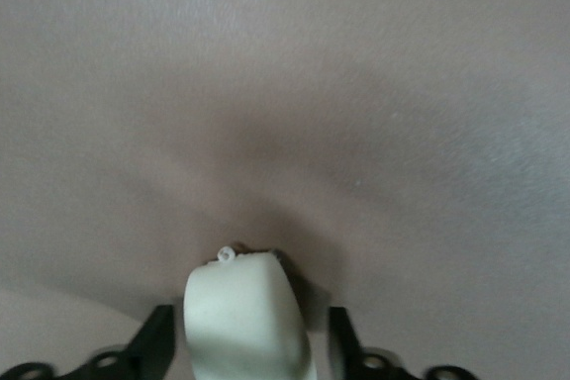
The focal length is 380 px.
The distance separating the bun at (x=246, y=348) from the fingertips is 0.05 meters.
